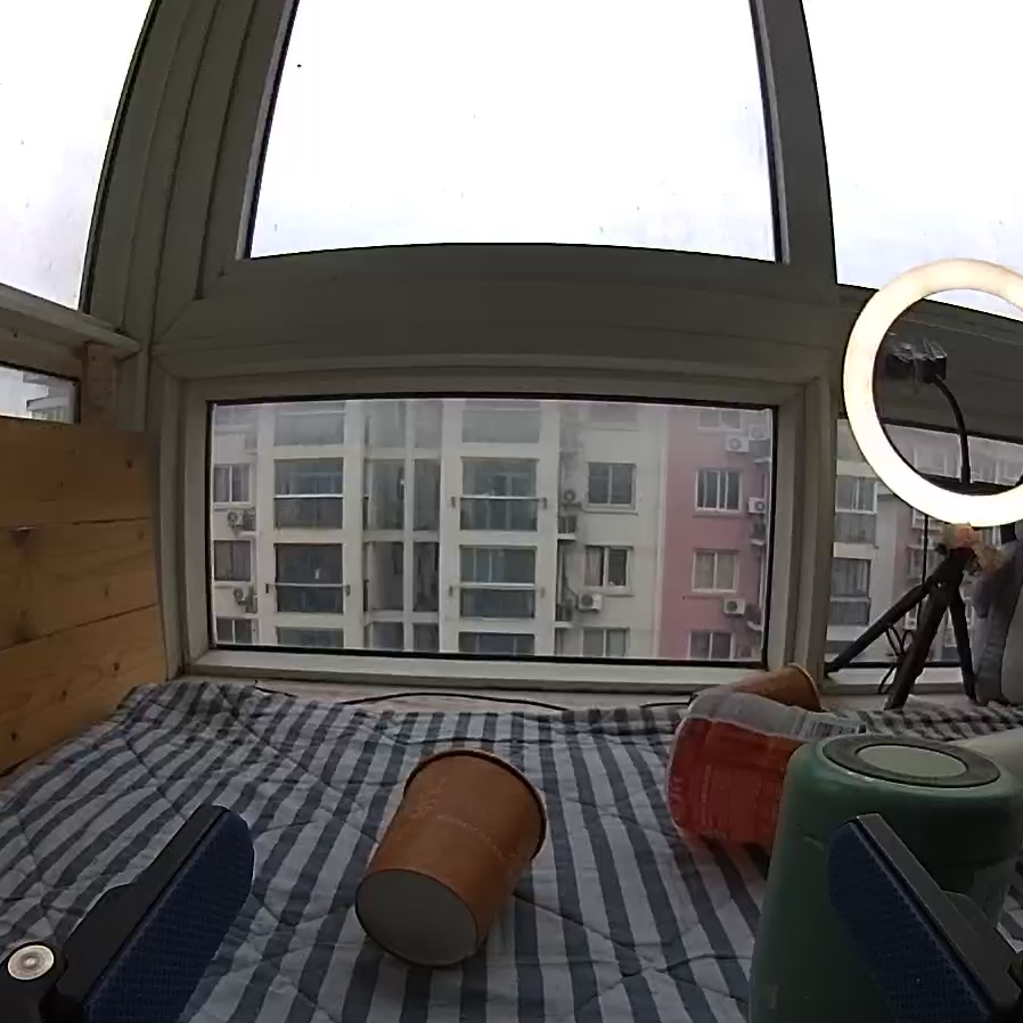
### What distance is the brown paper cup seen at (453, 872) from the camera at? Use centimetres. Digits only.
25.8

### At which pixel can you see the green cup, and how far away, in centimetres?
(813, 930), 16.8 cm

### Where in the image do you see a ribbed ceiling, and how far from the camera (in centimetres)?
not in view

